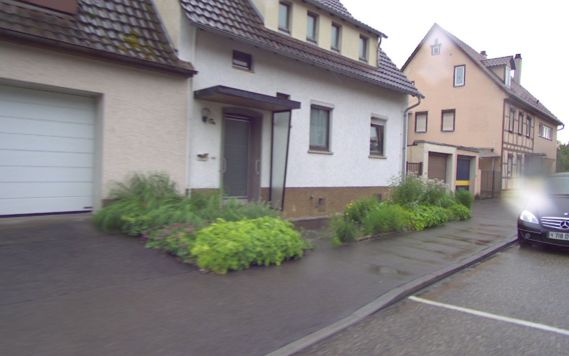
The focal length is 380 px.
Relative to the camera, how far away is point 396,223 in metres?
8.75

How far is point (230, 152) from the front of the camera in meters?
9.19

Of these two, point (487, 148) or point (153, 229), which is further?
point (487, 148)

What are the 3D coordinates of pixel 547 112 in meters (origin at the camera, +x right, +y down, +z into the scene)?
(19.17, -4.61, 28.07)

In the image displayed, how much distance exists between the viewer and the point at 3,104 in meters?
6.35

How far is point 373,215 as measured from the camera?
8.36m

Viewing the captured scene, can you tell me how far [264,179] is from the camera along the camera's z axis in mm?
9705

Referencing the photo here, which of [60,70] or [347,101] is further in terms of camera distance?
[347,101]

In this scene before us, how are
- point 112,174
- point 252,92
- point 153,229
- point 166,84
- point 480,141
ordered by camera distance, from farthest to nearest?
point 480,141 → point 252,92 → point 166,84 → point 112,174 → point 153,229

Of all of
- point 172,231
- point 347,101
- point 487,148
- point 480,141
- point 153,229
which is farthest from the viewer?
point 480,141

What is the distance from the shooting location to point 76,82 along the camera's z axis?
6.66m

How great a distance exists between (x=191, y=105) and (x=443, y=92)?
2255cm

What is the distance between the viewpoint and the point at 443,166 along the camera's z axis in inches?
680

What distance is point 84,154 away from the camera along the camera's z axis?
23.8 ft

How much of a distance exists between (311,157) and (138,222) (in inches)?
229

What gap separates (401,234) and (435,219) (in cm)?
185

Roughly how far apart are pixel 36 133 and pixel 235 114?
411 cm

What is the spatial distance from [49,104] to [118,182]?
1767 mm

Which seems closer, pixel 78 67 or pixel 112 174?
pixel 78 67

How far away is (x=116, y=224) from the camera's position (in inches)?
248

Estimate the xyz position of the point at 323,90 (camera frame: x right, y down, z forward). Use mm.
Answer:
(1112, -2439, 11110)

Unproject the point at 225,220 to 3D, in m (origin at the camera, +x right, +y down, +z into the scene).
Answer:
(-0.94, 0.67, 6.20)

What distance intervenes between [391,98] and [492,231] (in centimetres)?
596
